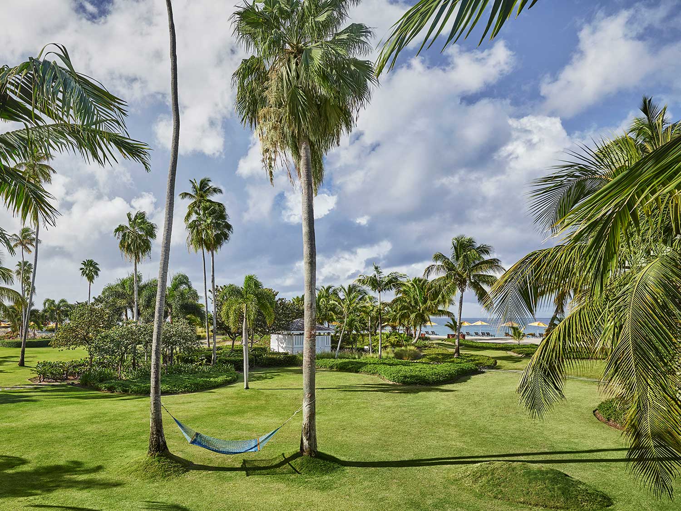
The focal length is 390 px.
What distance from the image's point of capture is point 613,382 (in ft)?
14.4

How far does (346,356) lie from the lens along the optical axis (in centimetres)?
3328

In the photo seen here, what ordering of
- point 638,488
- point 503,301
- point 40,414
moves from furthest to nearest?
point 40,414 → point 638,488 → point 503,301

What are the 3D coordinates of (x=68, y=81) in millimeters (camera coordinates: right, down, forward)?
(-3293, -2098, 4676)

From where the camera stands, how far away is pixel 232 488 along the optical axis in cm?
777

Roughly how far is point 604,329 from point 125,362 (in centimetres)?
2595

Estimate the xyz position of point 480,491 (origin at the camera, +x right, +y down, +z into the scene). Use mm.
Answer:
(2697, 4537, 7441)

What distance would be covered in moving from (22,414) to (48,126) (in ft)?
42.8

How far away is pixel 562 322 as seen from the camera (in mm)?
5461

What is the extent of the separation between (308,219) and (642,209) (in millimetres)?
7476

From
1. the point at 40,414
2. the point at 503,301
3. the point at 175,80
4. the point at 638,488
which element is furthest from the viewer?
the point at 40,414

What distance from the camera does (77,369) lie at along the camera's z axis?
22.6m

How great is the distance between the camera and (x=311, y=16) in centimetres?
934

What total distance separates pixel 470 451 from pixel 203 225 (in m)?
23.1

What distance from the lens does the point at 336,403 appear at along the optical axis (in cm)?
1577

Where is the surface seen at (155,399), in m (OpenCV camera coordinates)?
(-4.27, 3.31, 8.91)

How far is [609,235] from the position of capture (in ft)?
10.6

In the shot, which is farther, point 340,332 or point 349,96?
point 340,332

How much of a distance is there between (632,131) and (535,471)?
7.97 m

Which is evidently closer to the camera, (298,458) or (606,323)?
(606,323)

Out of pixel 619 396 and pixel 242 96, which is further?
pixel 242 96

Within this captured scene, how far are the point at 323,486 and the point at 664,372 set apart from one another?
640cm

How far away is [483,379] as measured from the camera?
21.3 meters
